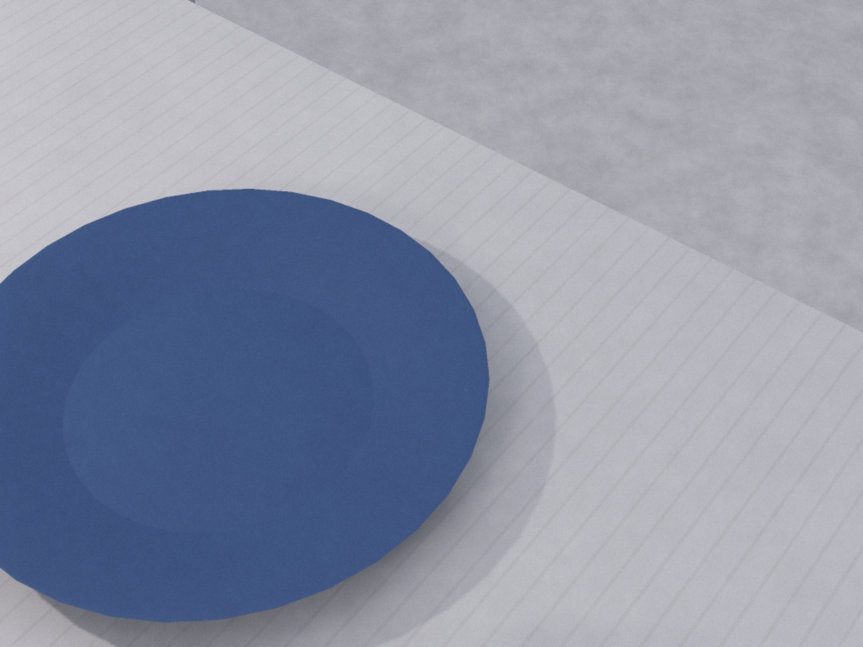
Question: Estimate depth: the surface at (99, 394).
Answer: 0.595m.

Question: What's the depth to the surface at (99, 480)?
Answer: 0.562m.

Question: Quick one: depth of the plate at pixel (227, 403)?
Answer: 0.591m.

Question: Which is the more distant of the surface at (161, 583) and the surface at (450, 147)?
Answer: The surface at (450, 147).

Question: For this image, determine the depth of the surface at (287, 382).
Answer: 0.599m.

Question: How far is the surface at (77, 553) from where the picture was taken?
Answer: 0.526m.

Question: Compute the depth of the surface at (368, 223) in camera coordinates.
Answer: 0.645m.

